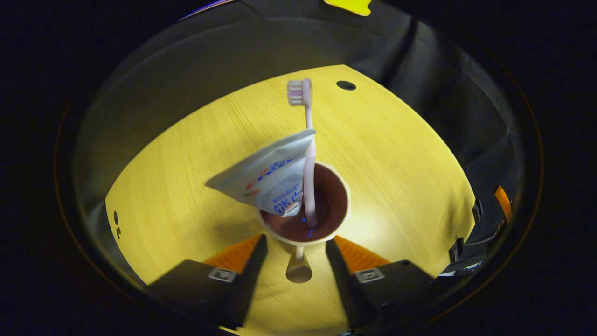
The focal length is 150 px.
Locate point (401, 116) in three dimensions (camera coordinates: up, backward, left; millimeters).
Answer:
(167, -305, -281)

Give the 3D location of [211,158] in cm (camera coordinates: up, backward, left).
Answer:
(2.9, -24.8, 16.2)

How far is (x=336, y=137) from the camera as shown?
269mm

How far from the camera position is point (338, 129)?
0.906 ft

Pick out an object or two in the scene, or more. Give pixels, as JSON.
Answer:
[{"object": "cup", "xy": [301, 220]}]

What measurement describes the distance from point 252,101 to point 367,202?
339mm

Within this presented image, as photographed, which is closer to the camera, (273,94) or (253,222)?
(253,222)

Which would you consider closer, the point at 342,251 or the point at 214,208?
the point at 342,251

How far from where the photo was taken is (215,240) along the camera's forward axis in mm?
194

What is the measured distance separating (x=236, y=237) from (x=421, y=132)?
50.4cm

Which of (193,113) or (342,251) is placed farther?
(193,113)

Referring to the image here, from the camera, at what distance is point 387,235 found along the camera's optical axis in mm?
199

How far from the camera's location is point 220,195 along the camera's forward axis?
8.81 inches

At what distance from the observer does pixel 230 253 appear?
3.72 inches

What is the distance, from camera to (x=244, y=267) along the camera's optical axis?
7.6 cm

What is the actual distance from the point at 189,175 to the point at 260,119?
19.2cm

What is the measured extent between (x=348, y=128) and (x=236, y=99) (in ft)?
0.907

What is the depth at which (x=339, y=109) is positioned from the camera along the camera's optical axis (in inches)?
11.75
